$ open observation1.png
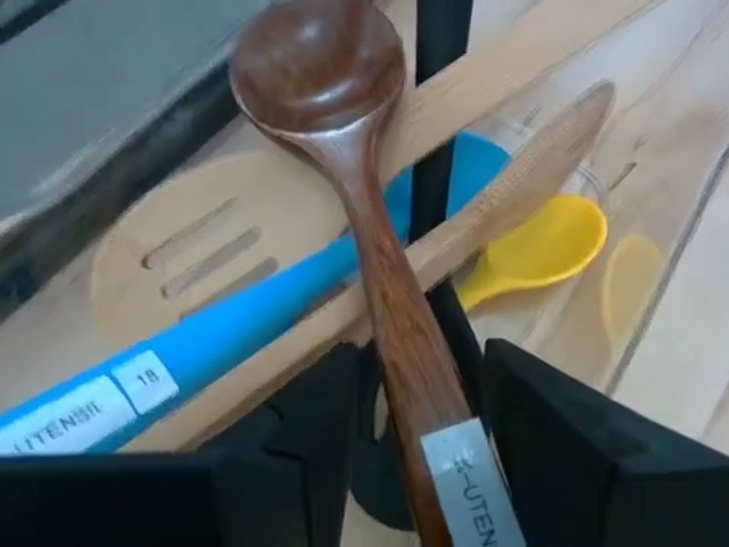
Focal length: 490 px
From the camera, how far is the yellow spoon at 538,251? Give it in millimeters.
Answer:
about 219 millimetres
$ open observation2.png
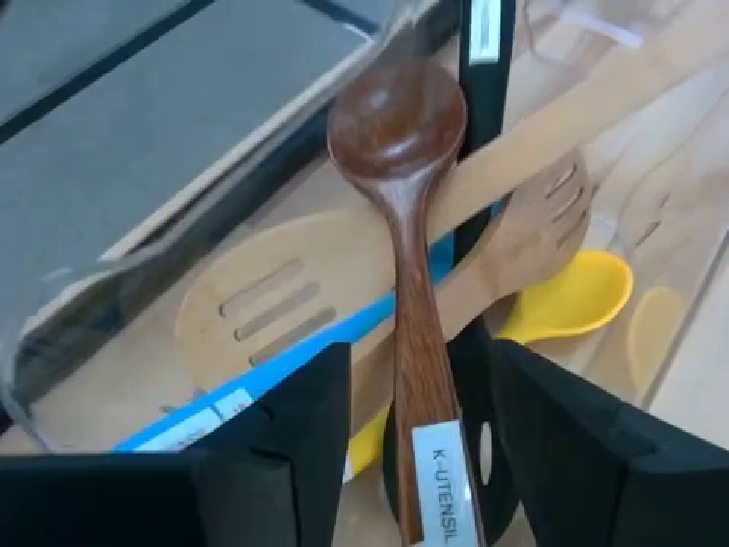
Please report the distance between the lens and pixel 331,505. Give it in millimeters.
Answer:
about 80 millimetres
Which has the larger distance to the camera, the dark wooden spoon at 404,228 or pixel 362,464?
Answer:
pixel 362,464
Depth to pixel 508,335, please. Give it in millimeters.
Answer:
about 230 millimetres
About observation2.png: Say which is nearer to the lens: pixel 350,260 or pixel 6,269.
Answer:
pixel 350,260
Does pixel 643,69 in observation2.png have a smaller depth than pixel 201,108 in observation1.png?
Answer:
yes
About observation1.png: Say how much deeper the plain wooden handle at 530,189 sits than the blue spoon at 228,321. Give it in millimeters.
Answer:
about 48 millimetres
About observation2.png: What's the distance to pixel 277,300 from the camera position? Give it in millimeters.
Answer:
about 203 millimetres
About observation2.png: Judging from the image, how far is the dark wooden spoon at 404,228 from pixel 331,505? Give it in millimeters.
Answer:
about 108 millimetres
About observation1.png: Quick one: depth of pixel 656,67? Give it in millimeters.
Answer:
about 283 millimetres
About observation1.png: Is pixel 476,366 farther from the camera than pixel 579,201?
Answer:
no
